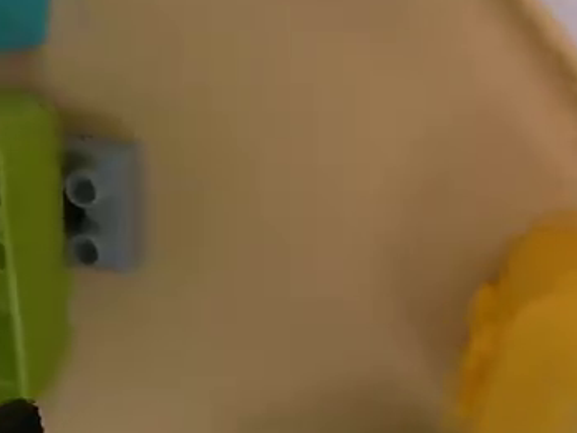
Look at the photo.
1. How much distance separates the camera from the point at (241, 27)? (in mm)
149
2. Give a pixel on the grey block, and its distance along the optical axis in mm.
(118, 208), 168 millimeters
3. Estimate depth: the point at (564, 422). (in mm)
126
